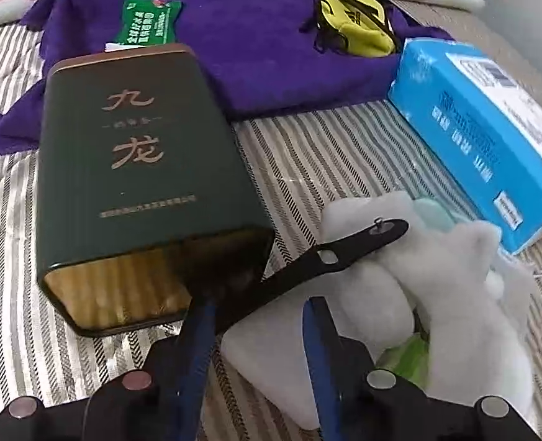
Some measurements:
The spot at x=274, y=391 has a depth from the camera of 127 millimeters.
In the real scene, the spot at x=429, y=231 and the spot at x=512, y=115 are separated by 131 millimeters, point to point.
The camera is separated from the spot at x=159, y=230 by 111 millimeters.
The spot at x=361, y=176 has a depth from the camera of 230 millimeters.
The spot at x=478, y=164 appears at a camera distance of 215 millimeters.
